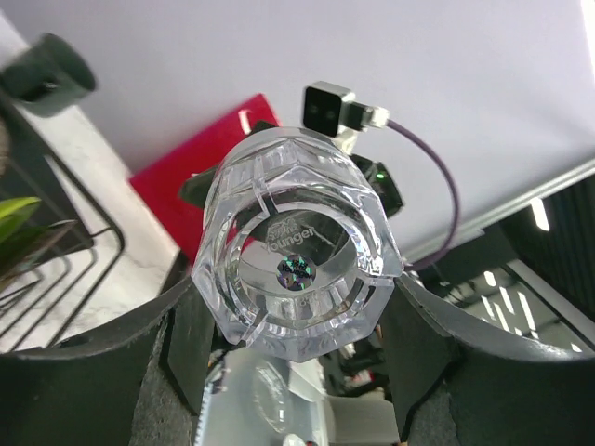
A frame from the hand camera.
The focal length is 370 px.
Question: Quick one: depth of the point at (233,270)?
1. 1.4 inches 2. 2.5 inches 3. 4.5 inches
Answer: 3. 4.5 inches

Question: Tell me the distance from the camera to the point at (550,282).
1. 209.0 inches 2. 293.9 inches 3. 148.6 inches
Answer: 3. 148.6 inches

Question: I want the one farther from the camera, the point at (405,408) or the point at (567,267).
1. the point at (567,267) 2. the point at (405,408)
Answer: 1. the point at (567,267)

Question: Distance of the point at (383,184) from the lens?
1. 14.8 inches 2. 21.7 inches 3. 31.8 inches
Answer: 1. 14.8 inches

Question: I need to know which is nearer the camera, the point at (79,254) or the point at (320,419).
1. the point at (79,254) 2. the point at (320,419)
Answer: 1. the point at (79,254)

